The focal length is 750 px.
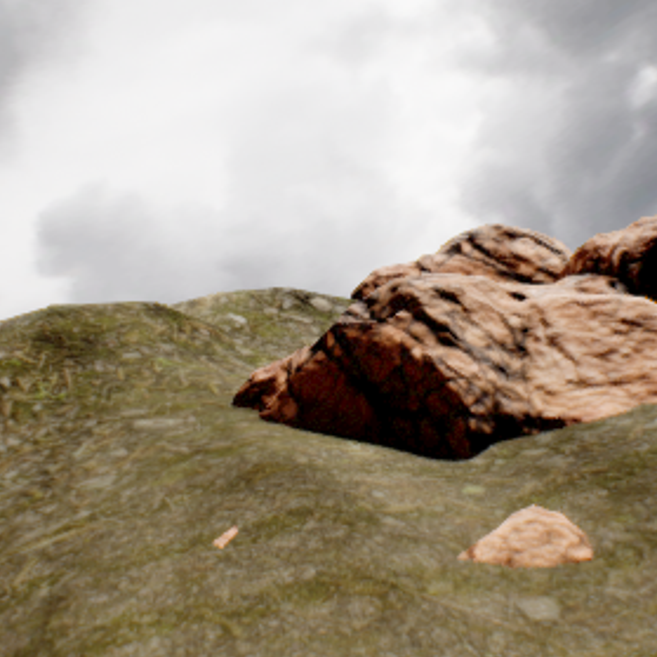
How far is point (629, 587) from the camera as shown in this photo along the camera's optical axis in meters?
15.4

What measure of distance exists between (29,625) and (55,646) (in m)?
1.77

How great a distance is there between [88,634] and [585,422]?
14.7 meters

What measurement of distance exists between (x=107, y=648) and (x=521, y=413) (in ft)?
46.0

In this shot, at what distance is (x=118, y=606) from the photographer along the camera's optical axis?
56.1ft

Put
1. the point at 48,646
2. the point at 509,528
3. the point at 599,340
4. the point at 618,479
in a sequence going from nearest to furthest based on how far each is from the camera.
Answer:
the point at 48,646 → the point at 509,528 → the point at 618,479 → the point at 599,340

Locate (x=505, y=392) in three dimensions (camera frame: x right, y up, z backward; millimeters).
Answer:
(5741, -1916, -25076)

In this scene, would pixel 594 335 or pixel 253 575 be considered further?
pixel 594 335

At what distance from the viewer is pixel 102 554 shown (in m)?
20.0

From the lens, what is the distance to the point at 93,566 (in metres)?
19.4

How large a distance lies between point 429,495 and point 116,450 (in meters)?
13.3

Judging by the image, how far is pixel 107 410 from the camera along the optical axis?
33.7 m

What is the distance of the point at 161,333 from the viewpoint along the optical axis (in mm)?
43285

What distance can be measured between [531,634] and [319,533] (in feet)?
18.8

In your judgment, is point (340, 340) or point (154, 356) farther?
point (154, 356)

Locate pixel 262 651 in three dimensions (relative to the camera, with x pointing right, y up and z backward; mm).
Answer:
(-1189, -5674, -14505)

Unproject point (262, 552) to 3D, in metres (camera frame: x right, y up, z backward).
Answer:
(-1.53, -5.04, -18.35)

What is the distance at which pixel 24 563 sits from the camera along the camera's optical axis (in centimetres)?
2107

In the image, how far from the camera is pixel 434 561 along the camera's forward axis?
1699cm

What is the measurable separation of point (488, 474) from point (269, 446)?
7.04 metres

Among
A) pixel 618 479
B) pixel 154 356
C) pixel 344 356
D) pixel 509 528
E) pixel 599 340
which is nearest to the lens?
pixel 509 528

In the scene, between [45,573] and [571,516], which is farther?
[45,573]

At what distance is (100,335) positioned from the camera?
42.6m
